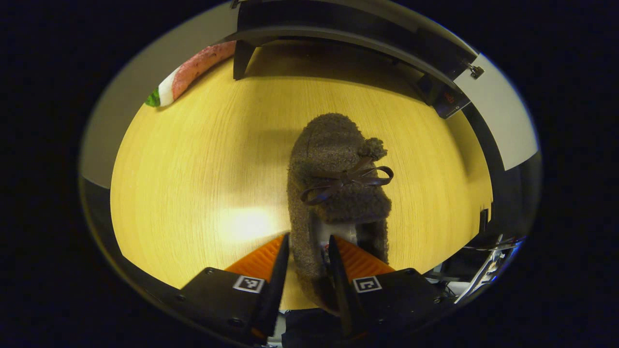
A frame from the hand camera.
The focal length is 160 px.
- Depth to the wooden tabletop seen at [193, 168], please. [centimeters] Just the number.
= 14.9
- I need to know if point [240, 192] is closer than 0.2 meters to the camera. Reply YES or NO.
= YES
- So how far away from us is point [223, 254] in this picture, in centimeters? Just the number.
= 13.1
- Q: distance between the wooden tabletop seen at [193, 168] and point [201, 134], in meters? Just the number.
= 0.053
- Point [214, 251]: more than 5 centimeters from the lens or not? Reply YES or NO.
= YES
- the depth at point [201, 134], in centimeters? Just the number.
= 16.0
